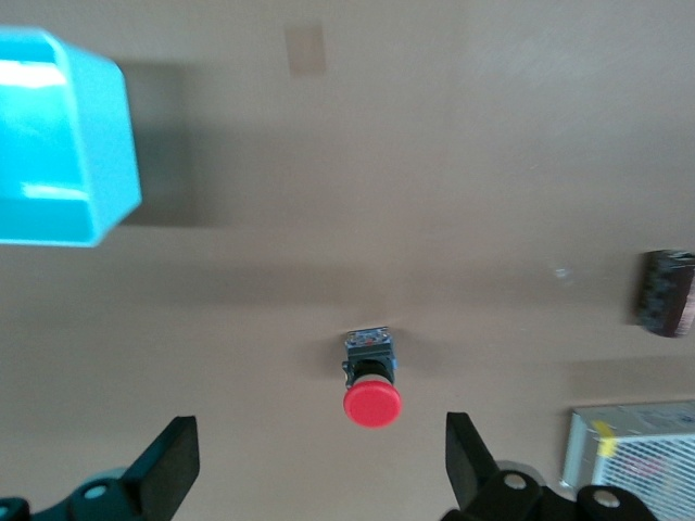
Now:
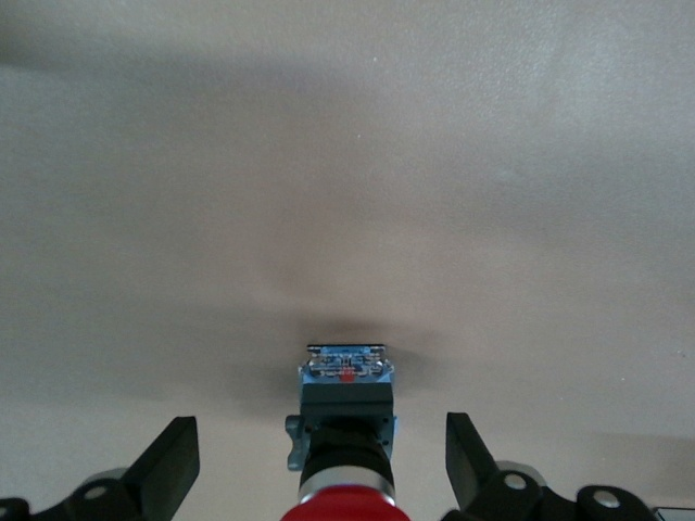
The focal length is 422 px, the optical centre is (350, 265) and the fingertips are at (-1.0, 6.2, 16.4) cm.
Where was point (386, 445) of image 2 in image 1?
[390, 372]
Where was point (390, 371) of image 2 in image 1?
[389, 338]
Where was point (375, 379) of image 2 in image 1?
[382, 342]
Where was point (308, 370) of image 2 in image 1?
[350, 342]
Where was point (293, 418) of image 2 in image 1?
[345, 362]
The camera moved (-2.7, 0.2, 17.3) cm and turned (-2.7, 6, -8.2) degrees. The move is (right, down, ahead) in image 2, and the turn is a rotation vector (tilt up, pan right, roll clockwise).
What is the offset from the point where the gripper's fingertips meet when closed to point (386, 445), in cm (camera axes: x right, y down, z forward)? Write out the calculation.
Match in image 1: (390, 372)
Lens distortion: small
With the camera's turn undone = (390, 372) rotated by (2.7, -6, 8.2) degrees = (332, 352)
Shift in y = 352 − 445 = -93 px
Pixels from centre = 352 − 265 = 87 px
Depth = (focal length × move down − pixels from centre × move ahead) / shift = (422 × 0.2 − 87 × 17.3) / (-93) = (84.4 − 1505.1) / (-93) = -1420.7 / (-93) = 15.3 cm
Right of the camera = (x − centre x) × depth / focal length = (386 − 350) × 15.3 / 422 = 1.3 cm
Down from the camera = (y − centre y) × depth / focal length = (445 − 265) × 15.3 / 422 = 6.5 cm
From the fingertips = (right, down, depth) − fingertips = (1.3, 6.5, 15.3) − (-1.0, 6.2, 16.4) = (2.3, 0.3, -1.1) cm
Is that point where the fingertips would close? maybe
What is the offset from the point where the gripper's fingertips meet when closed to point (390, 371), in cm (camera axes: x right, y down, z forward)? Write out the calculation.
Match in image 1: (389, 338)
Lens distortion: small
With the camera's turn undone = (389, 338) rotated by (2.7, -6, 8.2) degrees = (335, 319)
Shift in x = 335 − 390 = -55 px
Pixels from centre = 335 − 350 = -15 px
Depth = (focal length × move right − pixels from centre × move ahead) / shift = (422 × (-2.7) − (-15) × 17.3) / (-55) = (-1139.4 − (-259.5)) / (-55) = -879.9 / (-55) = 16.0 cm
Right of the camera = (x − centre x) × depth / focal length = (390 − 350) × 16.0 / 422 = 1.5 cm
Down from the camera = (y − centre y) × depth / focal length = (371 − 265) × 16.0 / 422 = 4.0 cm
From the fingertips = (right, down, depth) − fingertips = (1.5, 4.0, 16.0) − (-1.0, 6.2, 16.4) = (2.5, -2.2, -0.4) cm
Is that point where the fingertips would close? no
